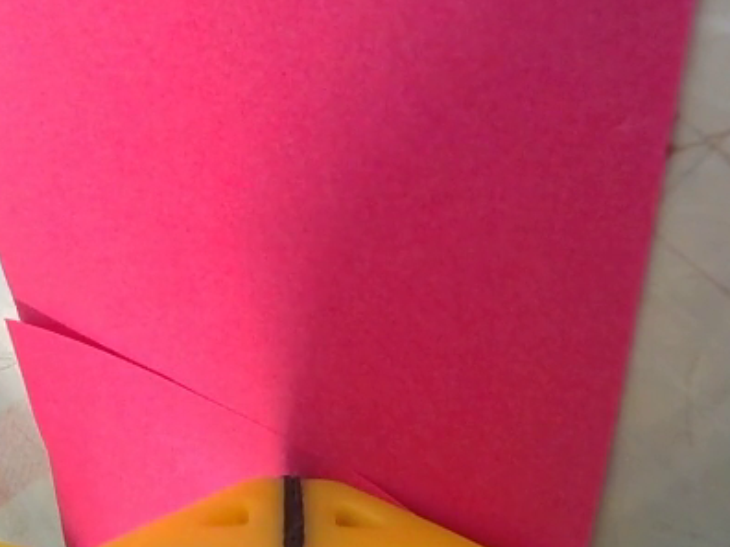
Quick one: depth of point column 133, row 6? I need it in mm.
73
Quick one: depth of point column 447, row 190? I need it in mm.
62
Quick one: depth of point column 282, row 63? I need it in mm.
65
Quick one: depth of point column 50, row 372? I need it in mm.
124
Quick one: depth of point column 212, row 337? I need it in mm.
91
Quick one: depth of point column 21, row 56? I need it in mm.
88
